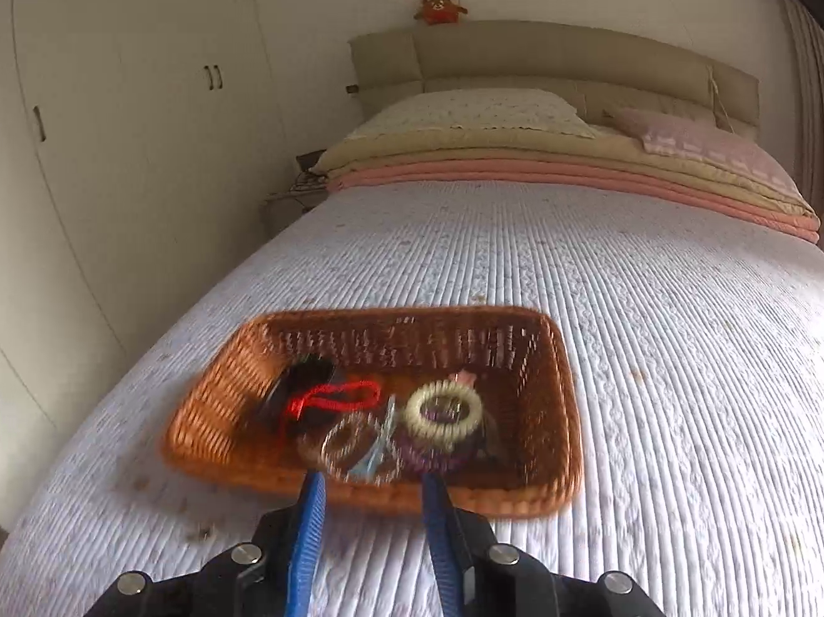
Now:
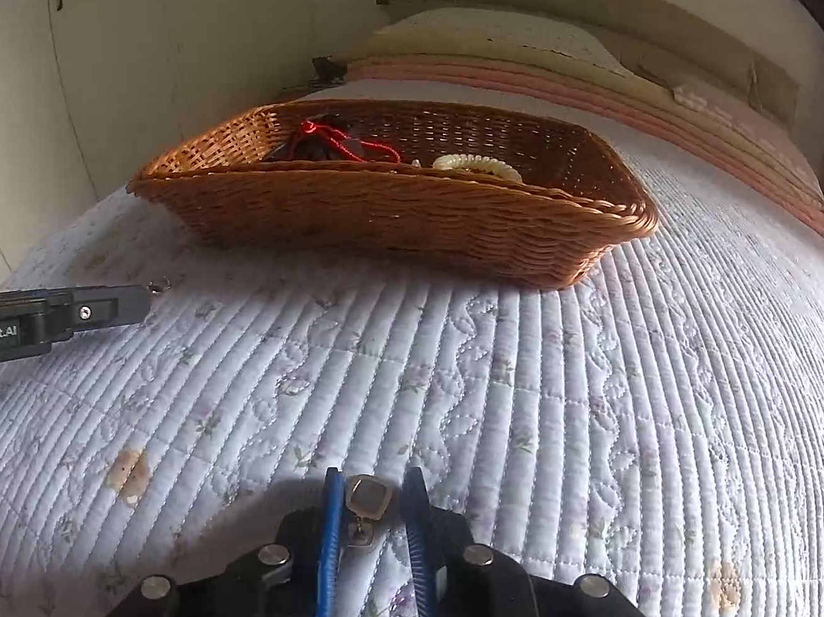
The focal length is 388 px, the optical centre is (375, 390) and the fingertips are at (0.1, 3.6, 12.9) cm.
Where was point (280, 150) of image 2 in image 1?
[276, 393]
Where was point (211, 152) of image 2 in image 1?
[221, 388]
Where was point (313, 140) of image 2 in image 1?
[302, 399]
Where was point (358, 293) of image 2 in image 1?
[358, 542]
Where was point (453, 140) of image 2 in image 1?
[426, 354]
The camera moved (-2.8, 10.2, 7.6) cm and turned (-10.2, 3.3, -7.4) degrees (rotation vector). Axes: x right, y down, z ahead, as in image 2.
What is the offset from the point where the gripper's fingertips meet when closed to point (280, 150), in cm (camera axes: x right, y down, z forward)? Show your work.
In image 1: (276, 393)
Lens distortion: too large to triangulate
Depth by eye ≈ 22.8 cm
Right of the camera ≈ -6.7 cm
Down from the camera ≈ -16.8 cm
Offset = (right, down, depth) - fingertips = (-6.7, -16.8, 22.8) - (0.1, 3.6, 12.9) = (-6.8, -20.4, 9.9) cm
Would closing now pinch that exact spot? no
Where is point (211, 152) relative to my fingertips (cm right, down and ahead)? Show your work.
In image 1: (221, 388)
Lens distortion: too large to triangulate
Depth by eye ≈ 22.6 cm
Right of the camera ≈ -12.0 cm
Down from the camera ≈ -17.4 cm
Offset = (right, down, depth) - fingertips = (-12.0, -17.4, 22.6) - (0.1, 3.6, 12.9) = (-12.1, -21.0, 9.7) cm
Would closing now pinch that exact spot? no
